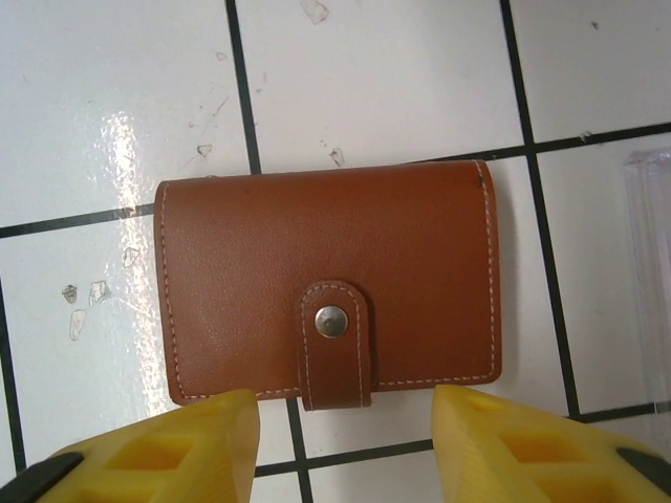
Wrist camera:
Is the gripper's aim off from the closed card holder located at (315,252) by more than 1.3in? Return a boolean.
False

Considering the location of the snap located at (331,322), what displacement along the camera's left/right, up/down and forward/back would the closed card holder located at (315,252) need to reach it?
Right by 0.2in, then down by 0.8in, then back by 0.2in.

